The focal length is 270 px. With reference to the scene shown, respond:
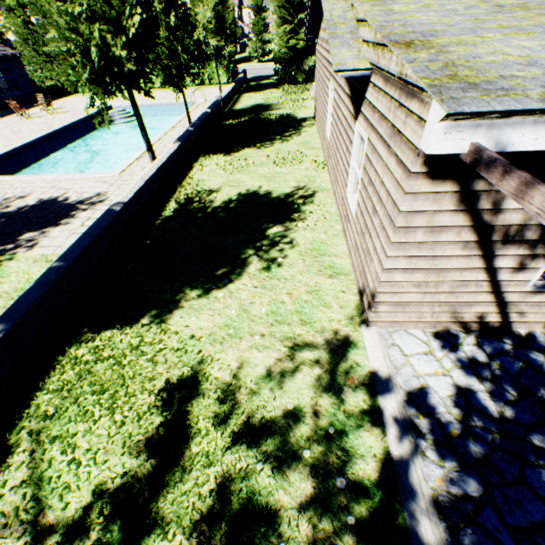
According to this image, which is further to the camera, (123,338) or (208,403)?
(123,338)

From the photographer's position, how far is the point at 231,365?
443cm

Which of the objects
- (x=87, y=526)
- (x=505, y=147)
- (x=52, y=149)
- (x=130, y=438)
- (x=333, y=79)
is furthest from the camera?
(x=52, y=149)

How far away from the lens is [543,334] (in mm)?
4535

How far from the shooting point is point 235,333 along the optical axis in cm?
490

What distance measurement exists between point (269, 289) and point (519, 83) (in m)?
4.45

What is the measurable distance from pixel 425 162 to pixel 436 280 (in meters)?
1.88

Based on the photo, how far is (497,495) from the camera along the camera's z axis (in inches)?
121

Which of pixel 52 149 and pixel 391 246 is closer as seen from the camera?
pixel 391 246

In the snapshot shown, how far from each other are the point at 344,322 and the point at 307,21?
48.0ft

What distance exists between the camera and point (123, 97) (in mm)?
8695

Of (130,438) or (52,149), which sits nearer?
(130,438)

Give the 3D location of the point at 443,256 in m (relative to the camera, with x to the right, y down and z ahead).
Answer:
(2.30, -0.21, 3.67)

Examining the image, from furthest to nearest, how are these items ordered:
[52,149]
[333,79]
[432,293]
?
1. [52,149]
2. [333,79]
3. [432,293]

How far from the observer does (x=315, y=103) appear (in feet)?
48.3

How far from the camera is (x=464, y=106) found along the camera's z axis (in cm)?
220

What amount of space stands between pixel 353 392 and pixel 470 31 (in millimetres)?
5169

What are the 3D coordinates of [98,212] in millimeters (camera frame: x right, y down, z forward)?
(-5497, -1895, 8602)

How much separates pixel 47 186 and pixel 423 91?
1287 cm

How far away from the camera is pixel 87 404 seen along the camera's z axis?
4055 mm

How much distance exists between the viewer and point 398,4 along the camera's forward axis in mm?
5031

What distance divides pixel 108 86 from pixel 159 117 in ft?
54.1

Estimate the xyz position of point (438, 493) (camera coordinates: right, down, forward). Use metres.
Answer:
(1.90, 2.52, 3.11)
